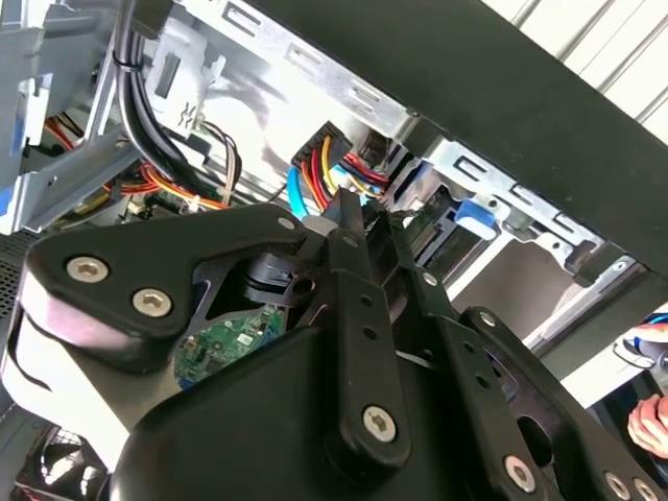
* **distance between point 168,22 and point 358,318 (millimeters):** 223
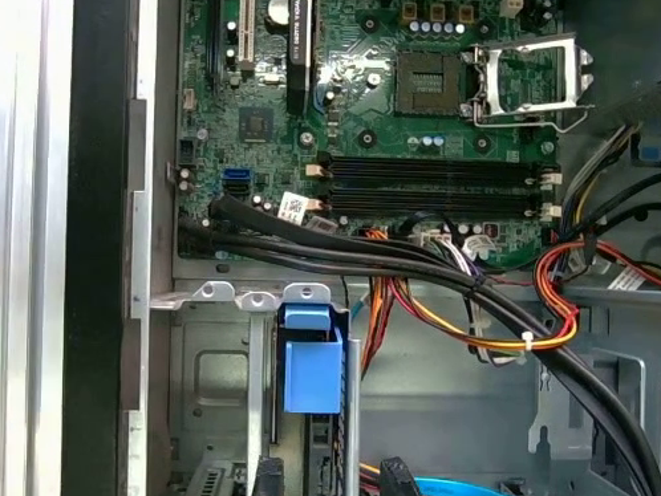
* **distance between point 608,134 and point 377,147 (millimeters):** 156
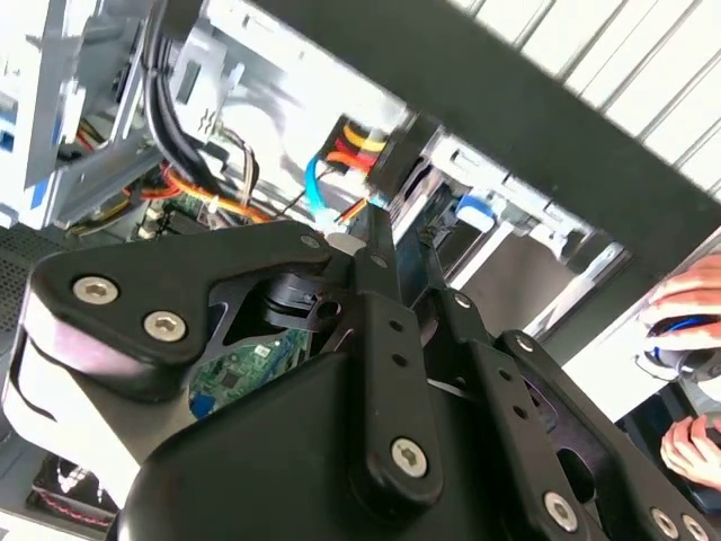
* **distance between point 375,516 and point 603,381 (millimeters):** 473
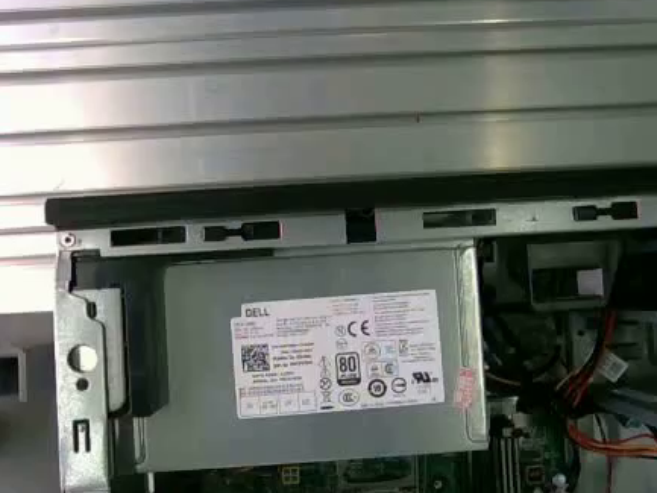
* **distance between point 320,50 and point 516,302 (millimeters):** 203
